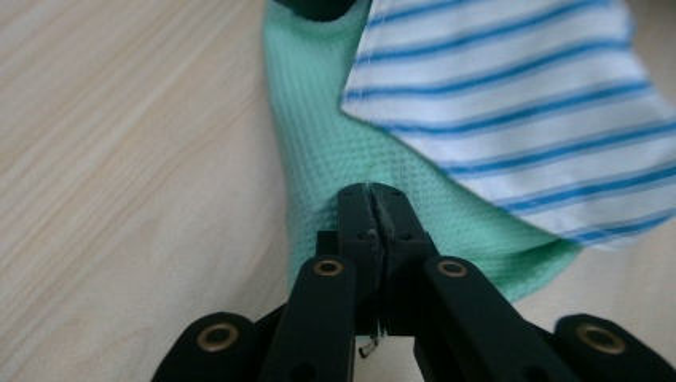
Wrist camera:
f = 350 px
<question>Which is at less depth: pixel column 37, row 177 or the green cloth seen at column 335, row 136?
1. the green cloth seen at column 335, row 136 2. pixel column 37, row 177</question>
<answer>1</answer>
